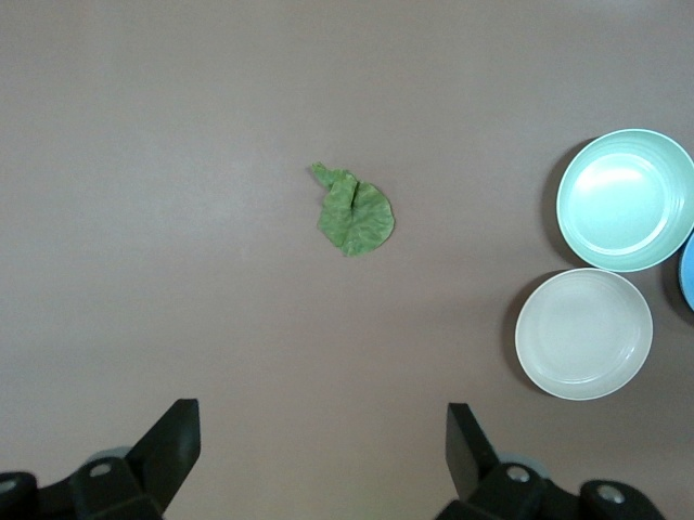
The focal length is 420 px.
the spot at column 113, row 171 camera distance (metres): 0.614
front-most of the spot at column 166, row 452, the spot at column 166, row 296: spot at column 166, row 452
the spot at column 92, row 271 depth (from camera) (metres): 0.632
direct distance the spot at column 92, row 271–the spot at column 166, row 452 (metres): 0.611
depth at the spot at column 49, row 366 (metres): 0.651
